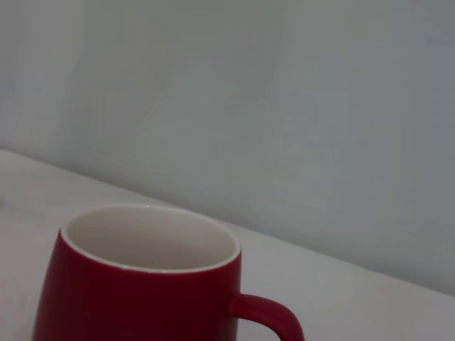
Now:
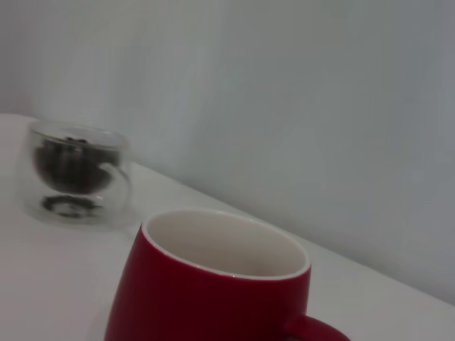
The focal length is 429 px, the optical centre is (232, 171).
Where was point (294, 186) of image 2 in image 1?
[167, 160]
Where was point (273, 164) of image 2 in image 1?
[144, 141]
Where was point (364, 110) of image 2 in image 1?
[221, 82]
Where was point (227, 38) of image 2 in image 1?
[83, 14]
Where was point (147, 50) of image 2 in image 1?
[0, 31]
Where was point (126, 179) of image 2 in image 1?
out of view
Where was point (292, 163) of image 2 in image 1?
[162, 138]
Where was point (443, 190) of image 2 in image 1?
[295, 150]
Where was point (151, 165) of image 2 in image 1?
[19, 154]
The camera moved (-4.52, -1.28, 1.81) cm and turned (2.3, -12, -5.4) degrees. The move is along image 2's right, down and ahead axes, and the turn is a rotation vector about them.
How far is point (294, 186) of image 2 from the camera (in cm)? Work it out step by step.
In image 1: (167, 160)
Lens distortion: small
With the camera's turn undone = (167, 160) rotated by (-2.3, 12, 5.4) degrees = (258, 175)
Shift in x = 258 - 294 = -36 px
Pixels from centre = 258 - 232 = 26 px
Depth = (focal length × move right - pixels from centre × move ahead) / shift = (429 × (-4.52) - 26 × 1.81) / (-36) = (-1939.08 - 47.06) / (-36) = -1986.14 / (-36) = 55.2 cm
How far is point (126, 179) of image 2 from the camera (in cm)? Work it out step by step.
In image 1: out of view, so can't triangulate
Depth ≈ 60.1 cm
